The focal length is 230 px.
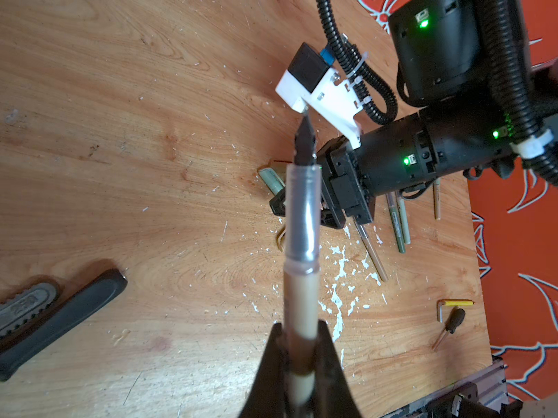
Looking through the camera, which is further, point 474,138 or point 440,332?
point 440,332

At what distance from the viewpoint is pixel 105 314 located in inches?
7.74

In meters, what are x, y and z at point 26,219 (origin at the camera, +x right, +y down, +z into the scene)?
(-0.180, 0.007, 0.182)

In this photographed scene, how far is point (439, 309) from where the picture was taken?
1.508 ft

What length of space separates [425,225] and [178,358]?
0.497 metres

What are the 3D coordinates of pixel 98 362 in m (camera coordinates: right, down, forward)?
(-0.135, 0.108, 0.191)

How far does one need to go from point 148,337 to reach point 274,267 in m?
0.132

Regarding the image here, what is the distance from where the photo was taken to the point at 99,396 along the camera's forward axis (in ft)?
0.618

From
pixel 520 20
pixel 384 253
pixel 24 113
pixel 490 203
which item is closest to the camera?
pixel 520 20

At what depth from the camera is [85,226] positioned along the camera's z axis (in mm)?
198

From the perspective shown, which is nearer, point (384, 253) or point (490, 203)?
point (384, 253)

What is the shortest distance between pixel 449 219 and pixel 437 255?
0.398 ft

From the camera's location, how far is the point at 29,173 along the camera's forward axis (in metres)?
0.186

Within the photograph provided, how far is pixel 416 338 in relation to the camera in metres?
0.411

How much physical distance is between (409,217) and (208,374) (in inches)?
16.76

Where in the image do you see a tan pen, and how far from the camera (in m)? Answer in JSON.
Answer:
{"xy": [301, 301], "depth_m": 0.075}

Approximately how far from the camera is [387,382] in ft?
1.158

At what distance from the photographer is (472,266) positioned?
1.940 ft
